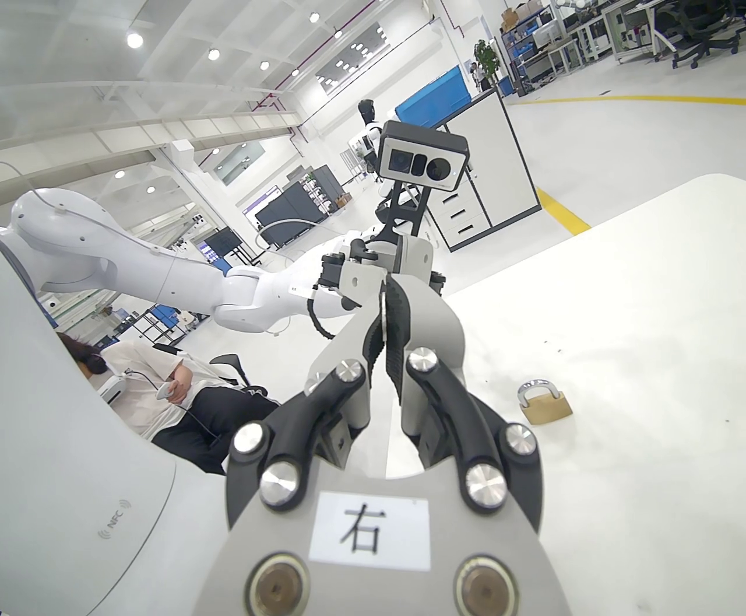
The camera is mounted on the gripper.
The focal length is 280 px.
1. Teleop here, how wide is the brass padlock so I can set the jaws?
approximately 1.7 inches
